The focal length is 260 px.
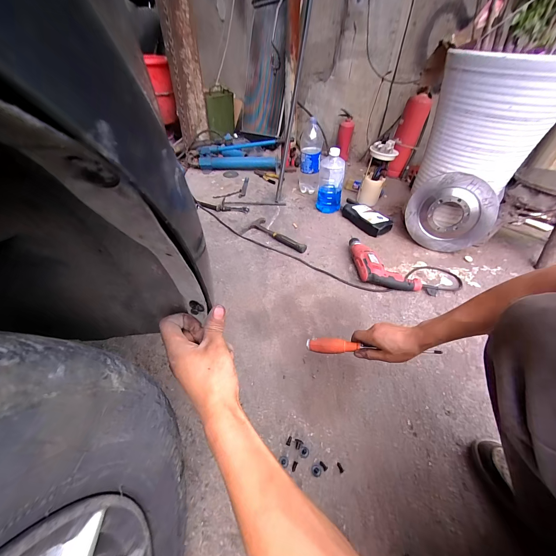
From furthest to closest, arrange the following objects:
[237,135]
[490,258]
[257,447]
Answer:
[237,135] → [490,258] → [257,447]

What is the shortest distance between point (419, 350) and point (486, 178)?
828mm

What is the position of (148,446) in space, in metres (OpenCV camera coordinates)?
(-0.115, 0.149, 0.229)

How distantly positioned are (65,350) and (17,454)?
2.29 inches

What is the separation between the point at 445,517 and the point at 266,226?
100.4 centimetres

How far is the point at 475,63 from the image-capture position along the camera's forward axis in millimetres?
709

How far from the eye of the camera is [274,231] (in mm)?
1102

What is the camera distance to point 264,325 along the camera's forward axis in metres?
0.729

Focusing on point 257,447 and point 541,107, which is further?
point 541,107

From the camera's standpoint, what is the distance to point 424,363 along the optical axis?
63.7 cm

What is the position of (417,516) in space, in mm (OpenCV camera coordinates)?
(234, 400, 434)

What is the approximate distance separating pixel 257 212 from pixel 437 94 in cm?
113.2

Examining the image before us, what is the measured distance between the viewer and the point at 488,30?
2.381 feet

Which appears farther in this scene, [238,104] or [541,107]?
[238,104]

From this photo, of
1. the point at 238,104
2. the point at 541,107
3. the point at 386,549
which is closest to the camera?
the point at 386,549

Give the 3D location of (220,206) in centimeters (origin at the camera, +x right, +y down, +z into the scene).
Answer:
(-27.0, -33.8, 122.2)

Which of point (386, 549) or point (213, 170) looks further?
point (213, 170)

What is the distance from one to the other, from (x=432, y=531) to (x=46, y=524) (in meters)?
0.545

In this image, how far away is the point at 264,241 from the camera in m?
1.061

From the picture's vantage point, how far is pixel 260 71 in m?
1.717

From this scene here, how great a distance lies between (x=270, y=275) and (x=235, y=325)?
239mm

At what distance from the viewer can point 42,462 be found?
12.5cm

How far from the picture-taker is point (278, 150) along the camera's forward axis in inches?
70.08
